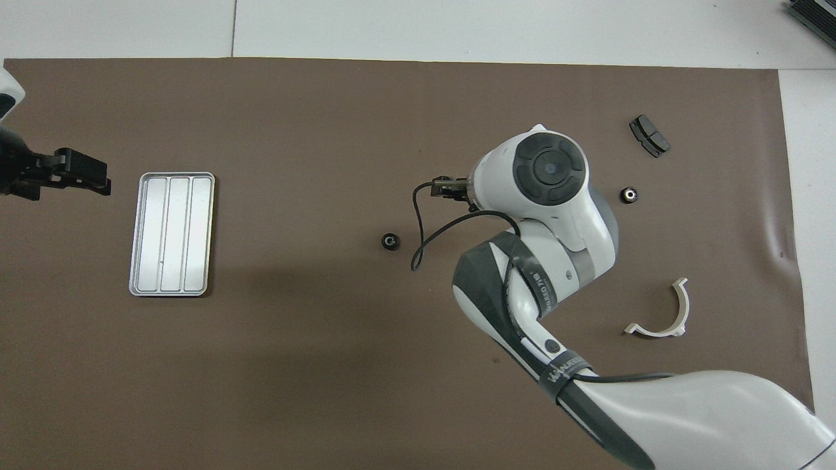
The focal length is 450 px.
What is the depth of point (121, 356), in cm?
83.3
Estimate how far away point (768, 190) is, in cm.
89.3
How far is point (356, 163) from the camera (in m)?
0.90
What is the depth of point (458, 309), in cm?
47.1
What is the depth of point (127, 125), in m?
0.91
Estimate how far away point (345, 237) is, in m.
0.88
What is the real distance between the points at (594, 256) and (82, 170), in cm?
57.1
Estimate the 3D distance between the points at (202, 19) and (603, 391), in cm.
101.5
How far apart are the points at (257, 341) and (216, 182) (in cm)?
32.2
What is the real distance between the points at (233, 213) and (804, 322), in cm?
112.8
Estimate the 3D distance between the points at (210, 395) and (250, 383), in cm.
7.1
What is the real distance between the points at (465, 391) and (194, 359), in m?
0.51
